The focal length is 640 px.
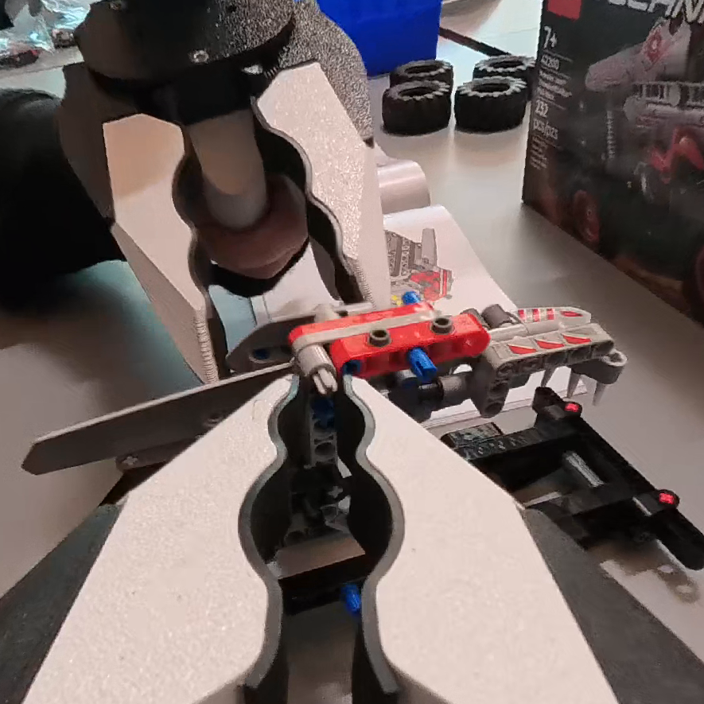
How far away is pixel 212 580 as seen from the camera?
0.078m

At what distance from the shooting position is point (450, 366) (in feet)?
0.545

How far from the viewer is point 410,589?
3.06 inches

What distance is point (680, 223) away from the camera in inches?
12.00

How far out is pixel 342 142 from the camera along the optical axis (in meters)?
0.202

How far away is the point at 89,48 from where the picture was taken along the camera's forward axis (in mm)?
223

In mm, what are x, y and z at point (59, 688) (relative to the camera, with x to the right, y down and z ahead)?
(-31, 36, 62)

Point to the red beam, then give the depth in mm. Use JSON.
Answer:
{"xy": [390, 339], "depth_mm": 158}

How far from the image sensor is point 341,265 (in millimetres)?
180

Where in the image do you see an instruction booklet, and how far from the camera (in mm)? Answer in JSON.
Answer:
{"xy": [424, 256], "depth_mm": 371}

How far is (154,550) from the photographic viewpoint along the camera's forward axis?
3.24 inches
